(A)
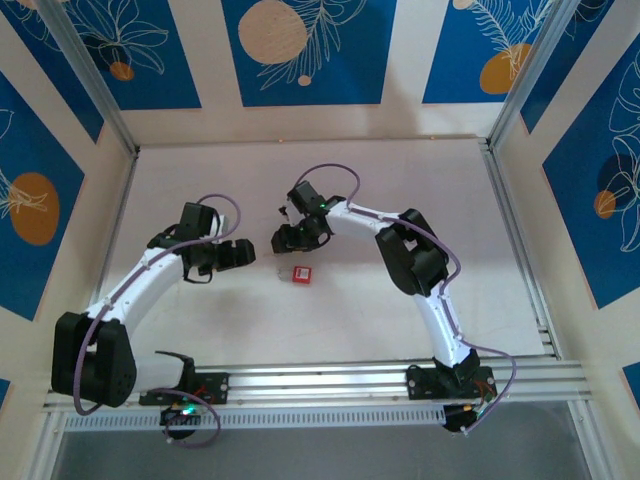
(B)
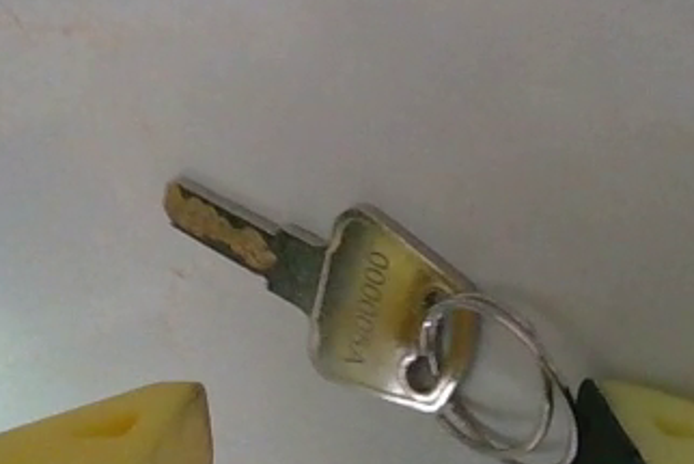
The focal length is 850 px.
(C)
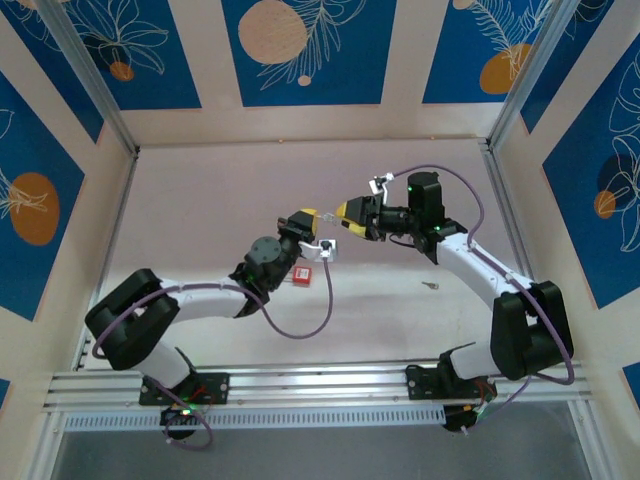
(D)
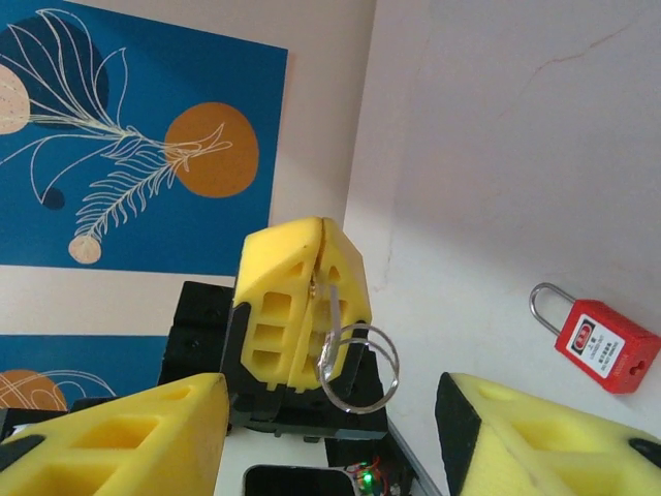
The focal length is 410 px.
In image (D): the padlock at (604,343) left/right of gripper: right
